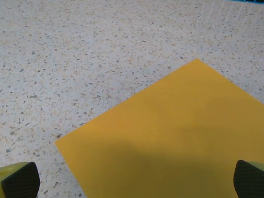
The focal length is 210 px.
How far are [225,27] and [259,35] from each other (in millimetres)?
50

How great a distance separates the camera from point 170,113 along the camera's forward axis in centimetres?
21.0

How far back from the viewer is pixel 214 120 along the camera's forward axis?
20.6 centimetres

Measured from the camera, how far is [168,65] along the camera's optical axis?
0.255 m

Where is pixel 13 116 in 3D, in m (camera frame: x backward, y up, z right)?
(-0.203, -0.017, -0.117)

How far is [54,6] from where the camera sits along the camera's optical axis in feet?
1.110

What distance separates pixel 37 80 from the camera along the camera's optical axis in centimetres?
23.3

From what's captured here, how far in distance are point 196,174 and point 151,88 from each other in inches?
3.98

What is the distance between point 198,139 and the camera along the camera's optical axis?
7.57 inches

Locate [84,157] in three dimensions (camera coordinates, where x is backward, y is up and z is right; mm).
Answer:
(-179, -51, -41)

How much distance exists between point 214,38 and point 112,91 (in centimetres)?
17.7

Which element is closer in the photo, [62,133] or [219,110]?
[62,133]

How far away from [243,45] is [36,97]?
0.277 m

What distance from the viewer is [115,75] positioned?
24.2 centimetres

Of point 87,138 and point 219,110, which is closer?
point 87,138

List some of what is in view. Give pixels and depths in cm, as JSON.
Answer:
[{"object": "sheet", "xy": [185, 141], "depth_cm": 19.1}]

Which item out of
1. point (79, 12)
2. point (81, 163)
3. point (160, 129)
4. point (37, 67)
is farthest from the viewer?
point (79, 12)

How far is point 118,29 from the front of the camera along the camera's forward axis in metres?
0.300
